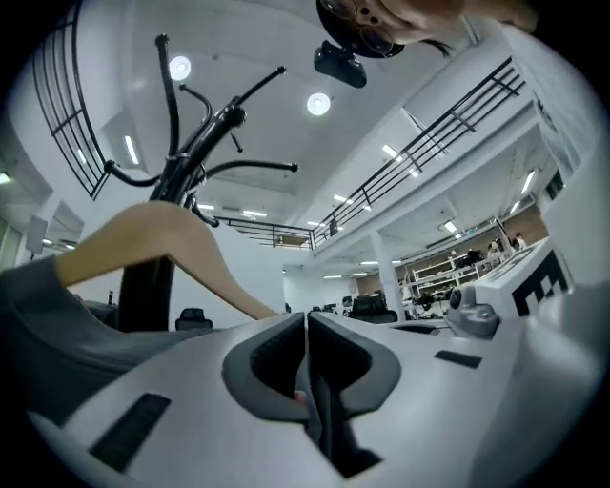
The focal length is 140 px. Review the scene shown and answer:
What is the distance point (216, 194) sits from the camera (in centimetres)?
527.8

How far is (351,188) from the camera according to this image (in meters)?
5.359

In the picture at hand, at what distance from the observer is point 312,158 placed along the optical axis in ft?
14.512

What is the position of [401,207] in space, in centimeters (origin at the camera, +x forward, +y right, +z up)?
(239.2, 183.0, 69.7)

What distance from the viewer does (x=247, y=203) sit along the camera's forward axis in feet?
19.772

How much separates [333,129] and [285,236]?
359.9 cm

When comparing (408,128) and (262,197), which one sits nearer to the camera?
(408,128)

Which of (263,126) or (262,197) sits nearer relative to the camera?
(263,126)

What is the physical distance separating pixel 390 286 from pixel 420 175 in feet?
6.982

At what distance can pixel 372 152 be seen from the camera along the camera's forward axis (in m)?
3.923

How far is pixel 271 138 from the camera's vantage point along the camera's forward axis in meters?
3.776

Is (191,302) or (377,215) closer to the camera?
(191,302)

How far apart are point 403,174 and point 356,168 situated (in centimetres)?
221.5

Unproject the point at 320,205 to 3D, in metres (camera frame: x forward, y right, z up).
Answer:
(6.137, 0.672, 1.687)

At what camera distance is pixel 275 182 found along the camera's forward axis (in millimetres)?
5367

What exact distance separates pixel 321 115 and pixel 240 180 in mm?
3646

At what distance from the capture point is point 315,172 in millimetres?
4929

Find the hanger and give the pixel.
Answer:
(162,238)
